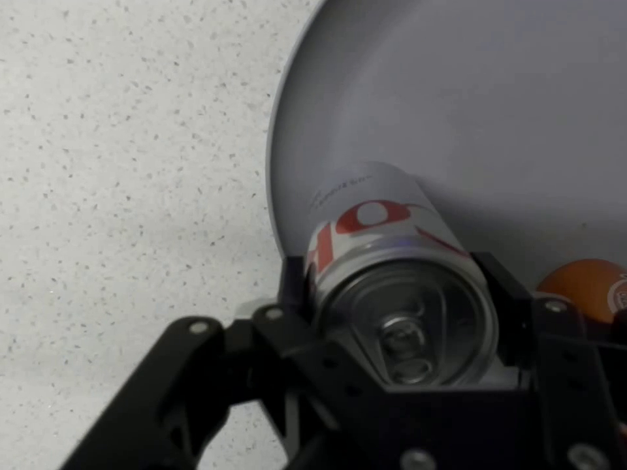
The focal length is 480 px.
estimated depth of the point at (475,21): 22.6 centimeters
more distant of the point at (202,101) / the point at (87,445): the point at (202,101)
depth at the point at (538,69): 23.2 centimeters
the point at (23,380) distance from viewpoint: 29.0 centimeters
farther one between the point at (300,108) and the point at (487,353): the point at (300,108)
